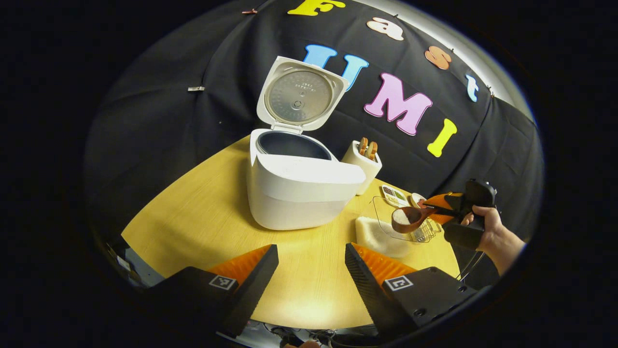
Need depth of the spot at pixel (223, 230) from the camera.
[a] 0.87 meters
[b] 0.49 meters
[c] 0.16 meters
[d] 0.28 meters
[d] 0.28 meters
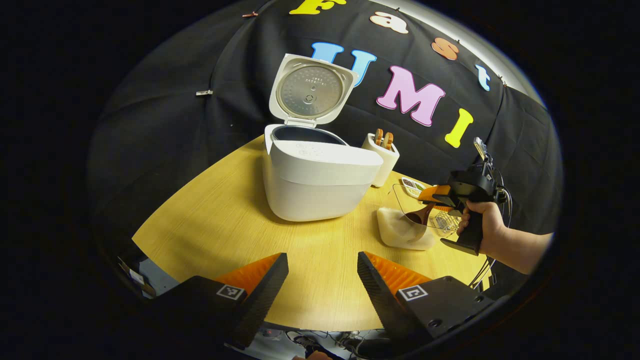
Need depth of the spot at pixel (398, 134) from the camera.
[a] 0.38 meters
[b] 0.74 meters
[b] 0.74 meters
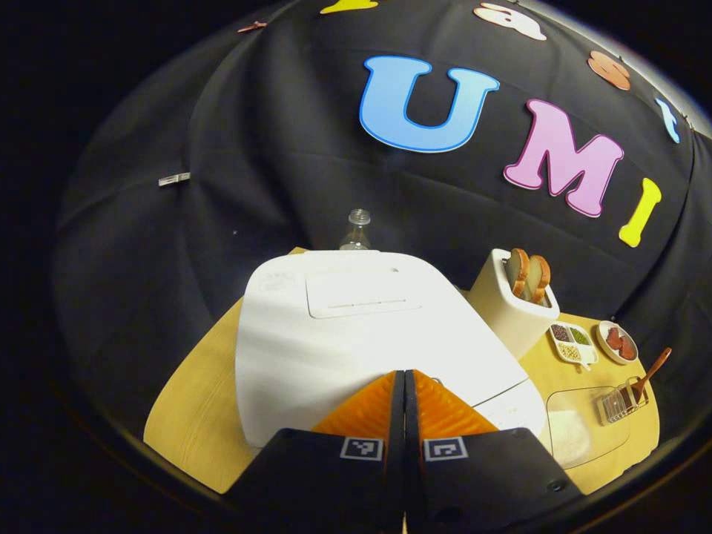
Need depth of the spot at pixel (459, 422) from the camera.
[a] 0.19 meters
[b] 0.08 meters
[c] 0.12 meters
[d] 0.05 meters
[b] 0.08 meters
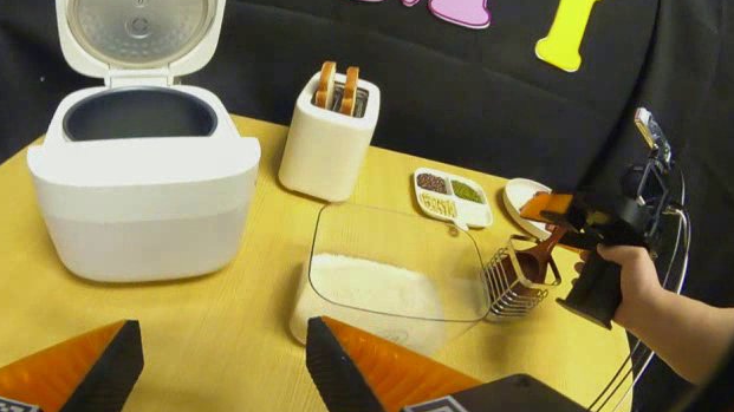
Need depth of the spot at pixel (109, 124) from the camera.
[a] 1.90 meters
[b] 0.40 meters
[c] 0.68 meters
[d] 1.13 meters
[b] 0.40 meters
